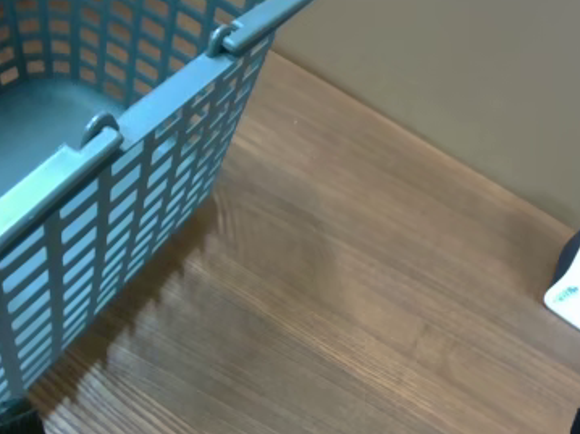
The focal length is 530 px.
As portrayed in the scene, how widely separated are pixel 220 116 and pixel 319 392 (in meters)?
0.260

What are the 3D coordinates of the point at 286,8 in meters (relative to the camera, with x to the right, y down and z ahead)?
(-0.001, -0.125, 0.322)

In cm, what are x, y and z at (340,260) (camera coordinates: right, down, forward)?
(5.6, 4.8, 57.3)

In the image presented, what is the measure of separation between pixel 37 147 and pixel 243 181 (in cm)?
21.2

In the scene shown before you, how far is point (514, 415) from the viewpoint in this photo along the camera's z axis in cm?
51.2

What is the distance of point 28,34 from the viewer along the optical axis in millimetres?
524

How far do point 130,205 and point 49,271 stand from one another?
6.6 cm

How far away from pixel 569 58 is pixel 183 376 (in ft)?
1.773

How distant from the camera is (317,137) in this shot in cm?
68.8

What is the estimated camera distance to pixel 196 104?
32.5 cm

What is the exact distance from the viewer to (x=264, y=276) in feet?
1.757

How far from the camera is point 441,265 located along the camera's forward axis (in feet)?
2.006

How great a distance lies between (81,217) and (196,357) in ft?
0.770

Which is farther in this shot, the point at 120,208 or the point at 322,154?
the point at 322,154

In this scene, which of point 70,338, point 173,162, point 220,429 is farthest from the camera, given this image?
point 220,429

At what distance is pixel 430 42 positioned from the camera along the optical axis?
66.1cm

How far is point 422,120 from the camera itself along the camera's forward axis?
28.98 inches

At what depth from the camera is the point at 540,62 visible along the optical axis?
61.0 cm

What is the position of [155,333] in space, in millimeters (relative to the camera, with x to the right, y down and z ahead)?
(-119, 104, 468)

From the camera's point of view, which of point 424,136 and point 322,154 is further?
point 424,136

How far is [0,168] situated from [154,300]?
0.634ft

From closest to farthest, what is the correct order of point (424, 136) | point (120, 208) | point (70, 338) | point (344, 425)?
point (120, 208) → point (70, 338) → point (344, 425) → point (424, 136)
